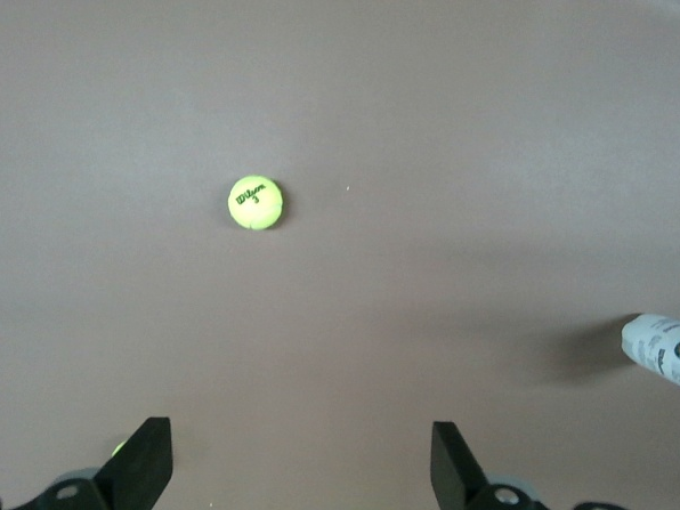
(1) Estimate how far the tennis ball at 256,200 sits to the left or right of the gripper tips.
[1] left 81 mm
[2] right 81 mm
Solution: [1]
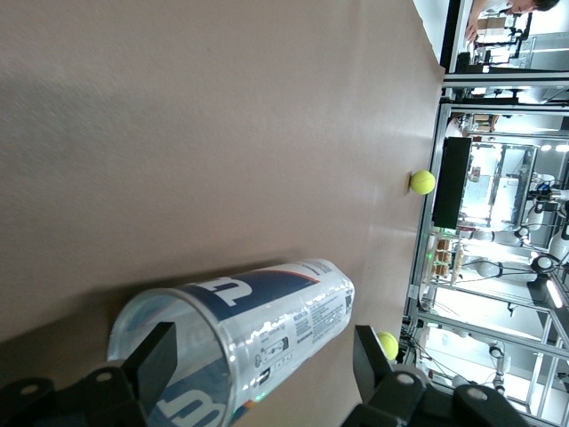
(2) Estimate how far the can sits to the left or right of the gripper tips.
Solution: Left 8 mm
